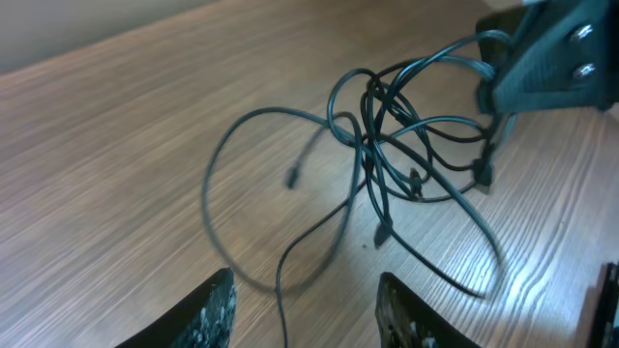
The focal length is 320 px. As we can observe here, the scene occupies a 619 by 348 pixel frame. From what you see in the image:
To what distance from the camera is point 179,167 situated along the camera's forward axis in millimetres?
358

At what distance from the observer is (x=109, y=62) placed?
15.16 inches

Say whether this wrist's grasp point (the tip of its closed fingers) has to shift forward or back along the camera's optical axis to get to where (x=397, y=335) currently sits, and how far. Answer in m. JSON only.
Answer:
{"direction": "back", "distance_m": 0.018}

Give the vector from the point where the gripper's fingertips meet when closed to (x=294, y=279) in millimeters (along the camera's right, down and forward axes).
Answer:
(-16, 82, 251)

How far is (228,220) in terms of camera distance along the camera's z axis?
350 mm

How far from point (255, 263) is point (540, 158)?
544 mm

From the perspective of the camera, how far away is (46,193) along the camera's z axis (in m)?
0.307

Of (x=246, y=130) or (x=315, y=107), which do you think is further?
(x=315, y=107)

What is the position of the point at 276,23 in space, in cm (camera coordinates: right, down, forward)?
(-5.4, -24.3, 50.1)

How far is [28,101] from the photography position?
33.7 cm

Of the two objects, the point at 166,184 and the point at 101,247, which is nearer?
the point at 101,247

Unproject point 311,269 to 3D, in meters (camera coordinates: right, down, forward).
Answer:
(0.002, 0.107, 0.356)

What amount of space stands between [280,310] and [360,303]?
93 millimetres

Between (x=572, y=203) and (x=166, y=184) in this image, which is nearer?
(x=166, y=184)

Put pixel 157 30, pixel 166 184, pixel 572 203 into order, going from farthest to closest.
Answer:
pixel 572 203
pixel 157 30
pixel 166 184

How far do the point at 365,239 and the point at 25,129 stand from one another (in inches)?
15.53

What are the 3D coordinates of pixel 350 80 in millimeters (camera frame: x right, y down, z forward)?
(65, -150, 500)

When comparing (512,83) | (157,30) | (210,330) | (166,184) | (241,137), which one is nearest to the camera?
(210,330)

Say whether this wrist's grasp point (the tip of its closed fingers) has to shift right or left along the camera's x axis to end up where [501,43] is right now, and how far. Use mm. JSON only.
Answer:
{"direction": "right", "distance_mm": 116}

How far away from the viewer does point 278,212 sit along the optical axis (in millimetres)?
372

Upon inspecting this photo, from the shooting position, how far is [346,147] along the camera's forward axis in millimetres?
442

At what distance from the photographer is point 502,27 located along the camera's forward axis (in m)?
0.196

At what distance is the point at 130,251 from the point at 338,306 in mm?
225

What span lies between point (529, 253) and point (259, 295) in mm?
405

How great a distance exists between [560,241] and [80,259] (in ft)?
2.130

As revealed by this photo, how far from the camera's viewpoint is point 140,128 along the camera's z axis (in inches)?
14.29

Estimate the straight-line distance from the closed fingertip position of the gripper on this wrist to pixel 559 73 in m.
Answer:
0.189
